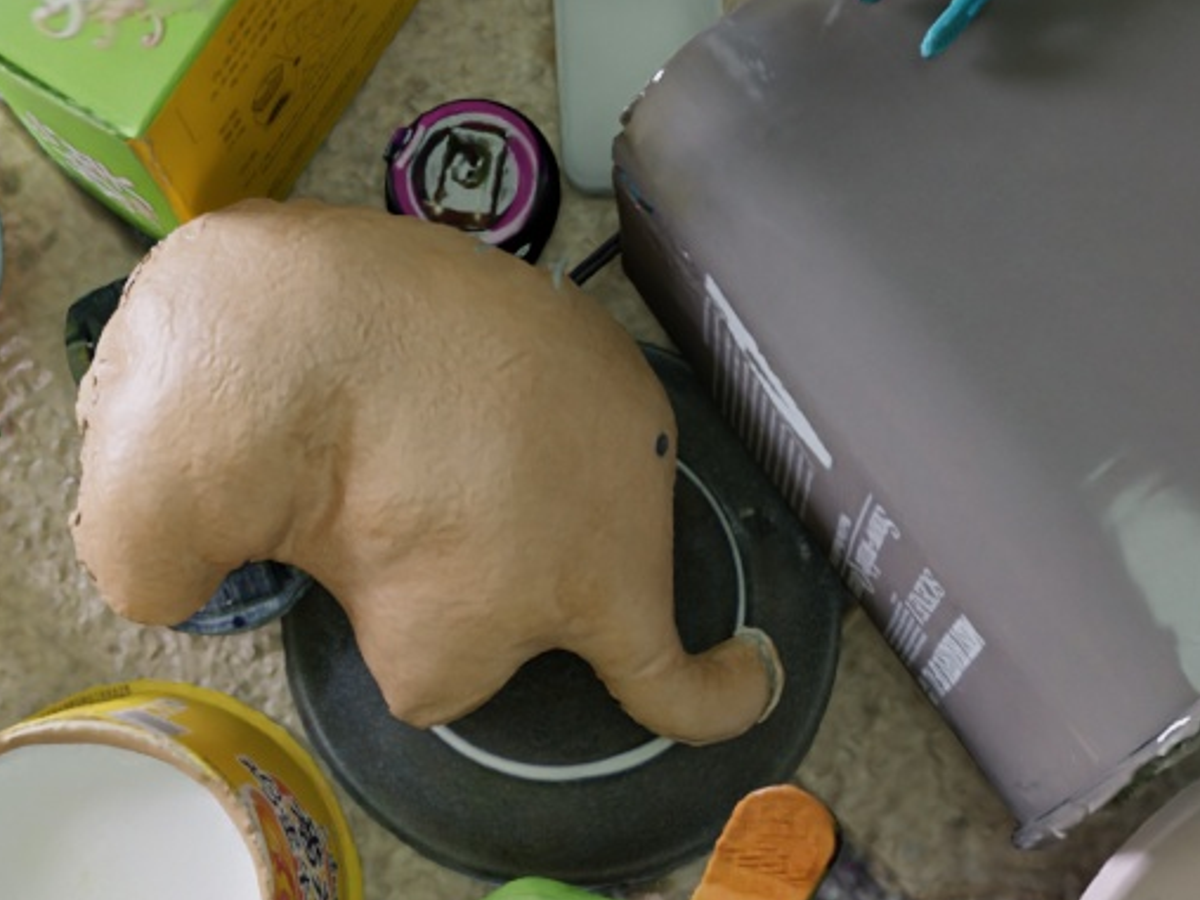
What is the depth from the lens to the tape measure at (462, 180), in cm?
69.1
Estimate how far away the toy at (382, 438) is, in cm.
63.1
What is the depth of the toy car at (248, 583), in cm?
68.3
